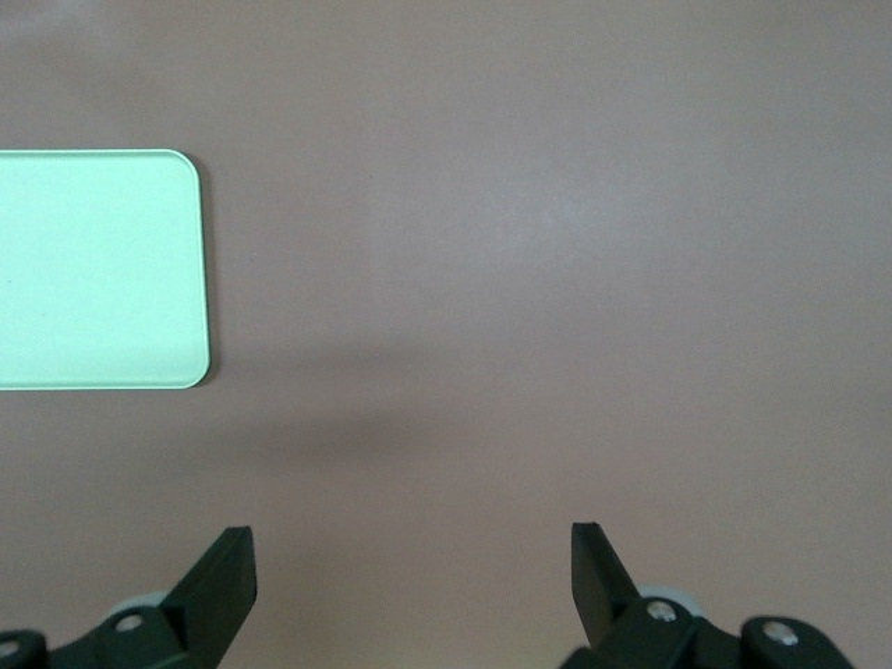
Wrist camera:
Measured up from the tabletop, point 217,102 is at 0.0 cm.
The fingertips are 45.3 cm off the tabletop.
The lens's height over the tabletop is 60.9 cm.
